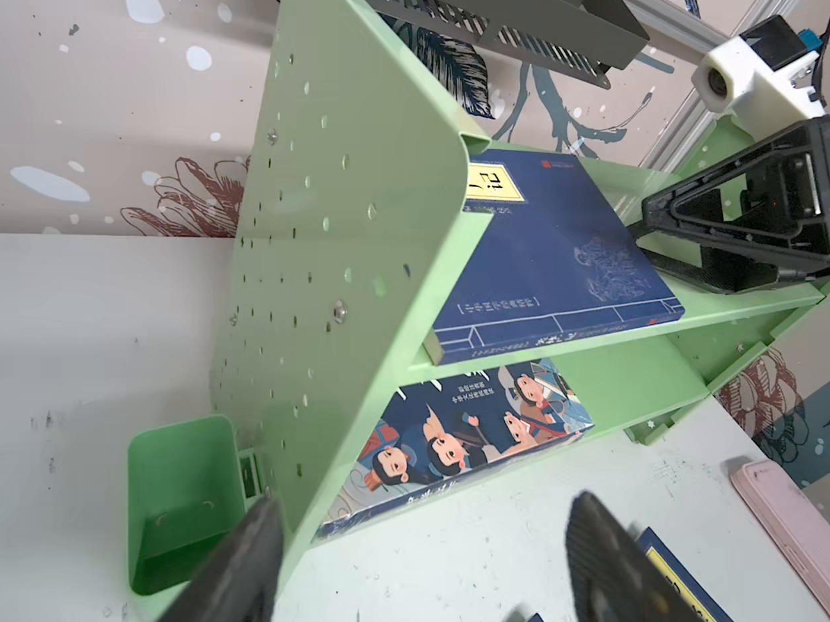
How far must the jaws travel forward to reach the level of the book at (559, 278)? (in mm)
145
Looking down from my wrist, is the book at (559, 278) off to my left? (yes/no)
no
